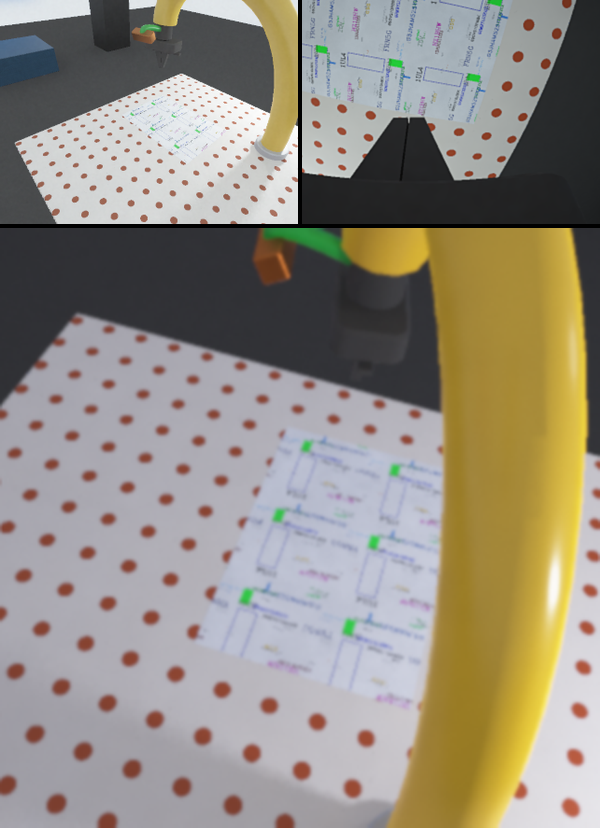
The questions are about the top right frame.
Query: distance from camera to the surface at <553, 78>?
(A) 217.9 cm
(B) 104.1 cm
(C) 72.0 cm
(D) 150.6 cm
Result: (B) 104.1 cm
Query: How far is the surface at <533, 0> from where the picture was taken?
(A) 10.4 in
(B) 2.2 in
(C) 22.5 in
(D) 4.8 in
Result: (A) 10.4 in
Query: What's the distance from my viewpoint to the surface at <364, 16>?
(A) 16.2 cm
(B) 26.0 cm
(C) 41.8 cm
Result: (B) 26.0 cm
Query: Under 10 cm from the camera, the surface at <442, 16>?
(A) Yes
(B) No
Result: (B) No
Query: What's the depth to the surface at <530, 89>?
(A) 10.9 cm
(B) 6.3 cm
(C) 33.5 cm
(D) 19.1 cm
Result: (C) 33.5 cm
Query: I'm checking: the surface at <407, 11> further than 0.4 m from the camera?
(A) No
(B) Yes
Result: (A) No
